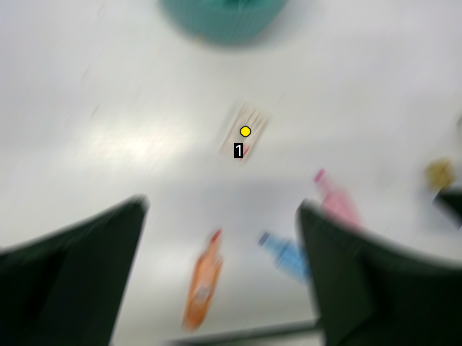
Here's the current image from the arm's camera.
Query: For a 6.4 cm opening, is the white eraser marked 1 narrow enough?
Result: yes
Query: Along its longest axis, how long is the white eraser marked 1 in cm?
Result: 5.4
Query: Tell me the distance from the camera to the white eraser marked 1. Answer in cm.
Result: 31.0
